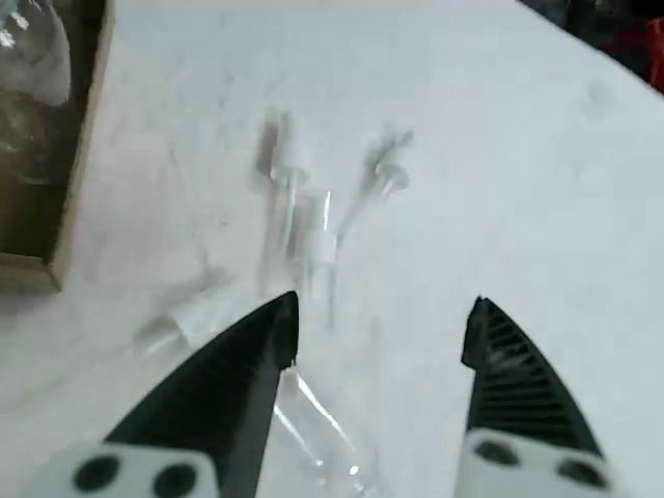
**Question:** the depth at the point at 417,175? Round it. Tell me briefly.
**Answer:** It's 0.35 m away.

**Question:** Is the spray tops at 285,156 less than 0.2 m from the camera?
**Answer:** Nope.

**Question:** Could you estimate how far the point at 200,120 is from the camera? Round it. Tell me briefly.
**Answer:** Looks like 0.29 m.

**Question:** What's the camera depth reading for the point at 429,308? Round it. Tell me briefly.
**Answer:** It's roughly 0.32 m from the lens.

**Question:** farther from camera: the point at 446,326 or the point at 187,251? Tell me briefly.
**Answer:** The point at 446,326.

